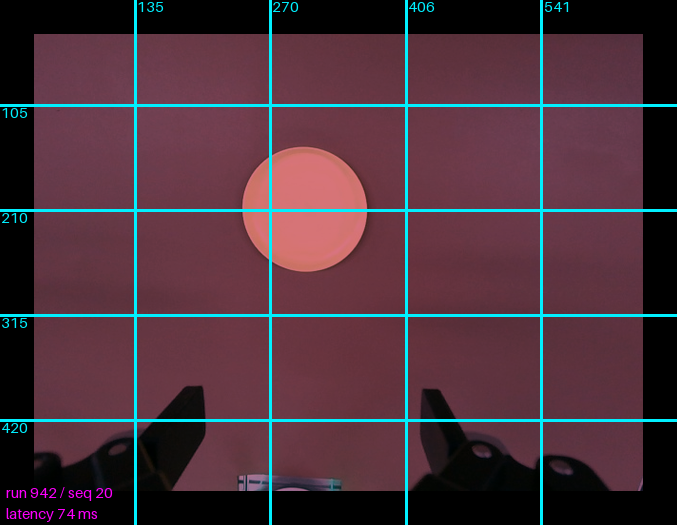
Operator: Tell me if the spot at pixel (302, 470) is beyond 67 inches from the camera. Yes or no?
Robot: No
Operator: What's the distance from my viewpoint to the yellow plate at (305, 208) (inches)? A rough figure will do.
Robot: ~22 inches
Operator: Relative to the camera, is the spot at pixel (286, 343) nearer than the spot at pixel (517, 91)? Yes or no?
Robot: No
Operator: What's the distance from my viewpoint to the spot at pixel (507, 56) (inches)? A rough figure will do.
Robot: ~20 inches
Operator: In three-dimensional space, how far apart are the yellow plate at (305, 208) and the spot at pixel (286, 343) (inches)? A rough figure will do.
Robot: ~9 inches
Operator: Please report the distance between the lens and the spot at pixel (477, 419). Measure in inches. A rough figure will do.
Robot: ~26 inches
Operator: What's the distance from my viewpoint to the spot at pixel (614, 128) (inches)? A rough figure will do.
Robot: ~21 inches
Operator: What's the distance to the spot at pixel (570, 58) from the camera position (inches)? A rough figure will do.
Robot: ~20 inches
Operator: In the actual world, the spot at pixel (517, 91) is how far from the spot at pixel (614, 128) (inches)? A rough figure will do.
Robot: ~6 inches
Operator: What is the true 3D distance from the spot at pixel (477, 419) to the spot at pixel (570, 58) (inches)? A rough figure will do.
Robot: ~23 inches
